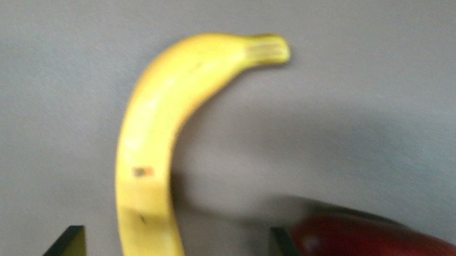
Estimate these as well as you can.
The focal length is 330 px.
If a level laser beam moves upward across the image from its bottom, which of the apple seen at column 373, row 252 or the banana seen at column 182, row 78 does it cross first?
the apple
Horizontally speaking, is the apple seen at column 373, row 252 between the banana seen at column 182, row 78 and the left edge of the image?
no
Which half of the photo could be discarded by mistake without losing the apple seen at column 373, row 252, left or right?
left
